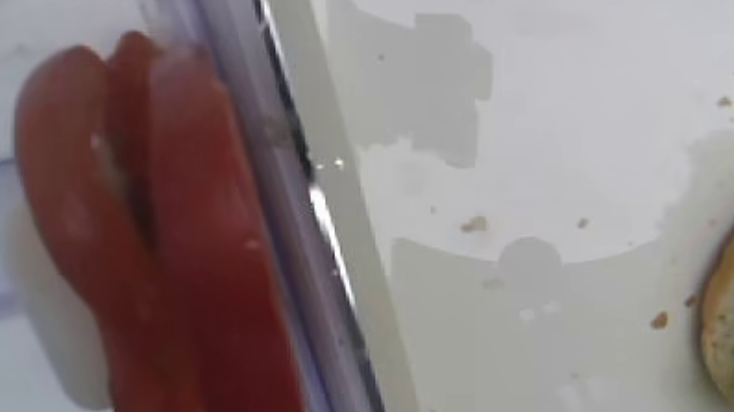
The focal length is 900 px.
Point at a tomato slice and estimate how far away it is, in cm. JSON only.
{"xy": [213, 239], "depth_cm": 13.9}
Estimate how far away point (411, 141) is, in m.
0.201
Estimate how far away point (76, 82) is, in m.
0.151
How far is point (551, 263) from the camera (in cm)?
21.9
